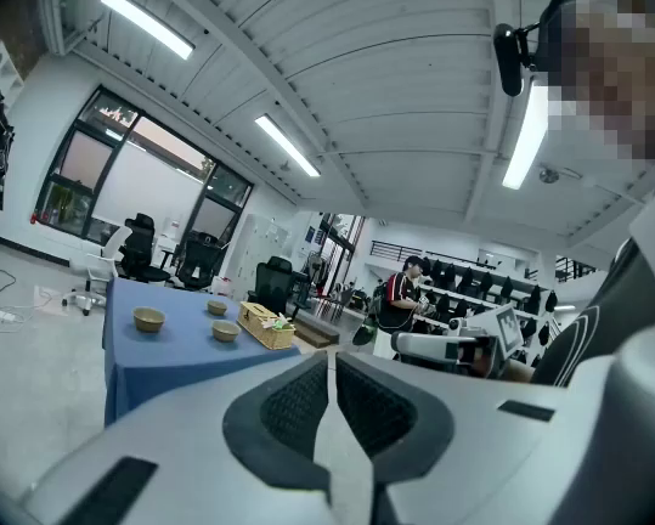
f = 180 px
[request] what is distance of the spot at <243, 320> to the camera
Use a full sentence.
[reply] The spot at <243, 320> has a depth from the camera of 81.5 cm.
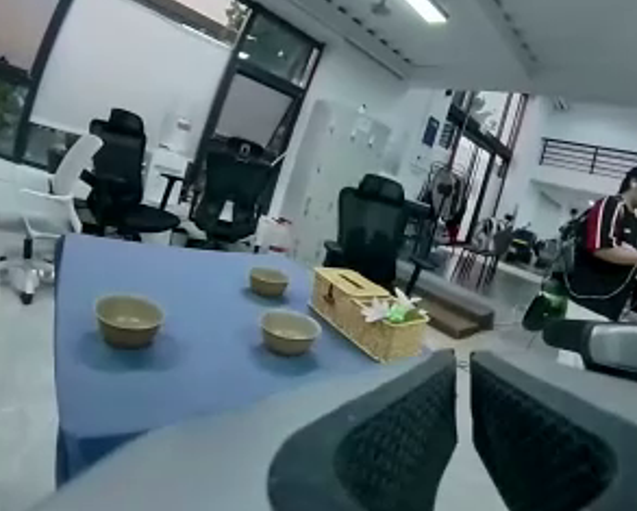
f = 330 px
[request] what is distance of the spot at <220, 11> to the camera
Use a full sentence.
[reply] The spot at <220, 11> has a depth from the camera of 294.4 cm.
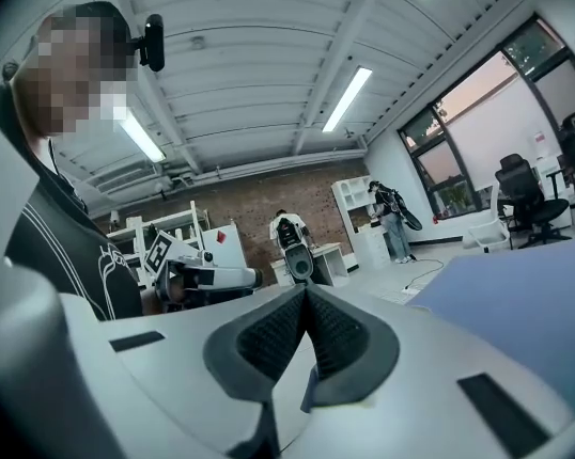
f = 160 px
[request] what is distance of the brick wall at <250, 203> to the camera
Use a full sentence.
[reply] The brick wall at <250, 203> has a depth from the camera of 299.8 cm.
